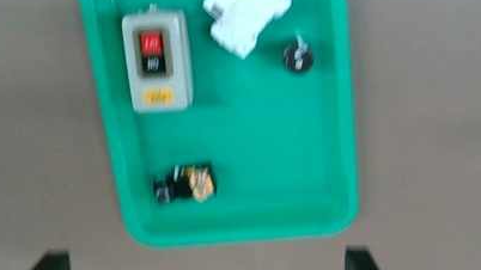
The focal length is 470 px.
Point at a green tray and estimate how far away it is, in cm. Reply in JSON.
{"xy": [274, 132], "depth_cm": 51.1}
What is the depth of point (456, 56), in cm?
47.8
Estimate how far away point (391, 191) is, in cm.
52.3
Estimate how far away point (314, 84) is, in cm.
49.5
